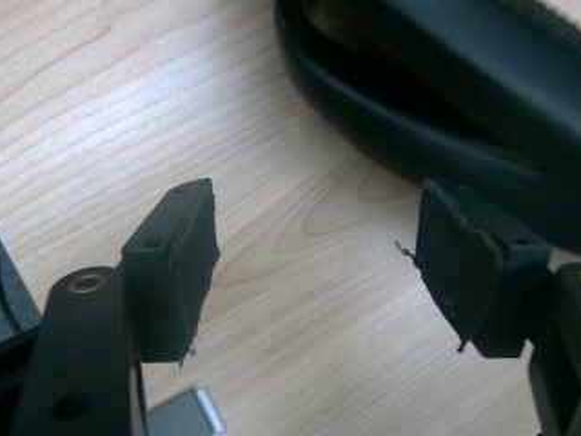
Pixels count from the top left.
the spot at 331,186 camera range:
178mm
the spot at 345,413 camera range:
171mm
the spot at 280,309 camera range:
173mm
the spot at 485,95 camera range:
125mm
the spot at 73,326 camera range:
64mm
the spot at 325,182 camera range:
178mm
